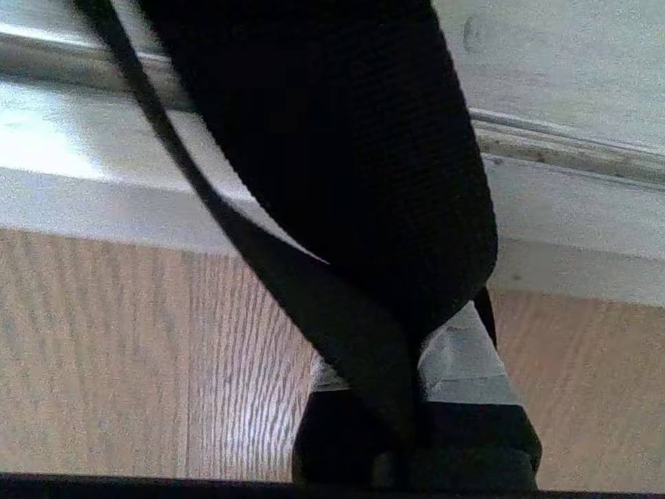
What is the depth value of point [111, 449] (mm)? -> Maybe 208 millimetres.
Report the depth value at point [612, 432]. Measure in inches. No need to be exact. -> 9 inches or so.
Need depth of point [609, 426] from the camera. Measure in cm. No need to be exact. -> Estimated at 24 centimetres.
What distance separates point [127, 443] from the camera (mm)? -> It's about 208 millimetres away.
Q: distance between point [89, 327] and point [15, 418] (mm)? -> 57 millimetres
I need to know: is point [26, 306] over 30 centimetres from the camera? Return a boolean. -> false
